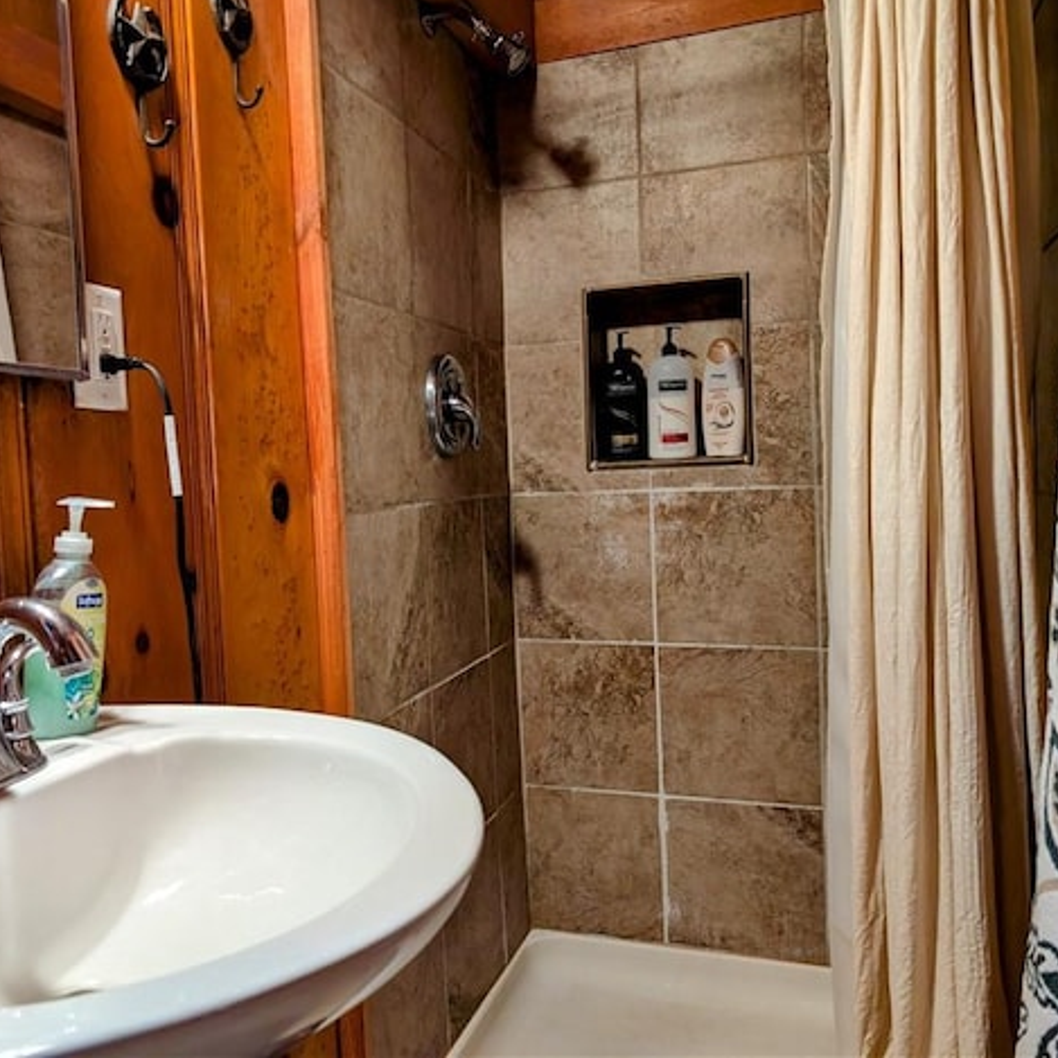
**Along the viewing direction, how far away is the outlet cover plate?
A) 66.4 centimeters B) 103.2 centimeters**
B

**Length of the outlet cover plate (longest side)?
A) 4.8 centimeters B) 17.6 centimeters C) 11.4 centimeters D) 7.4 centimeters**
C

